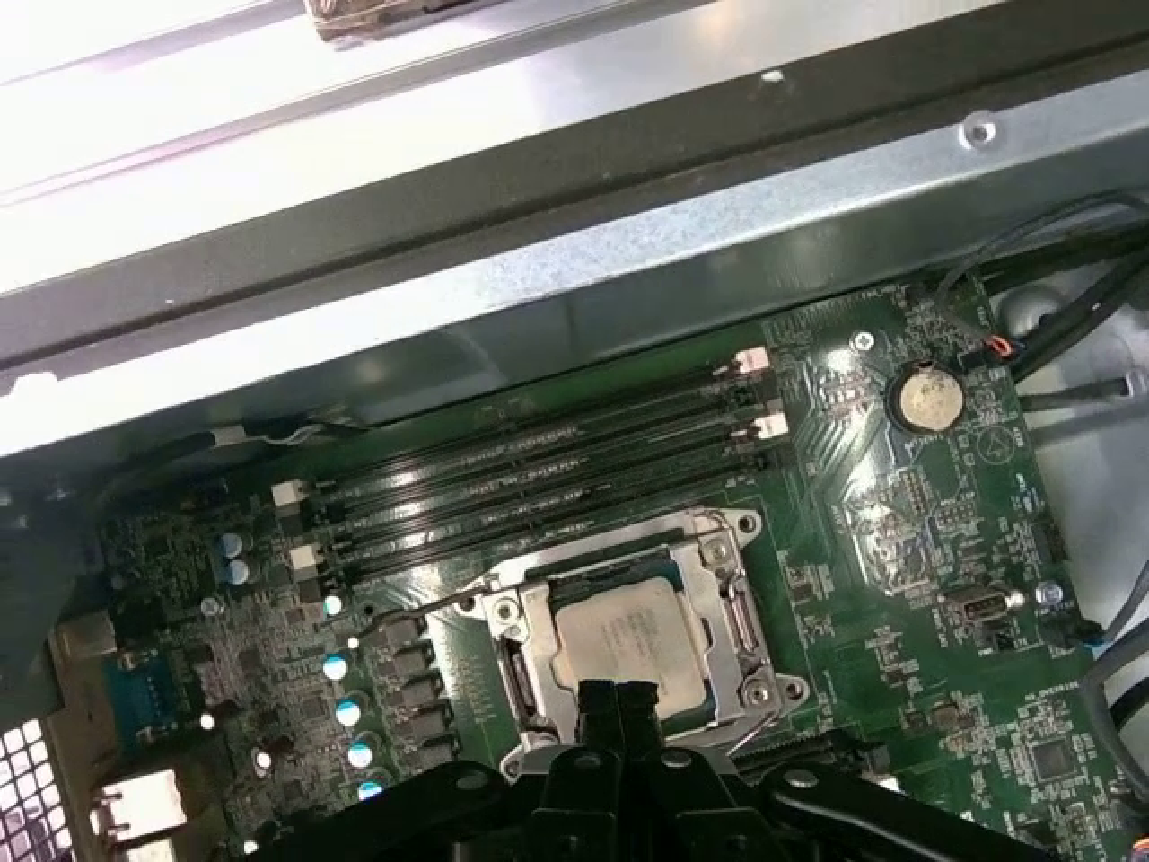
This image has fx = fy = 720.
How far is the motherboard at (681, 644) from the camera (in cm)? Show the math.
Physical size ≈ 27.9 cm
Endpoints: (205, 754), (1064, 557)
Size in the image = √((1064 − 205)² + (754 − 557)²) = 881 px
Distance = focal length × physical size ÷ size in the image = 720 × 27.9 ÷ 881 = 22.8 cm
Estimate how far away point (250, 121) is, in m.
0.260
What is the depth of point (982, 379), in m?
0.229
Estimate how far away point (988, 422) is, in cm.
22.9
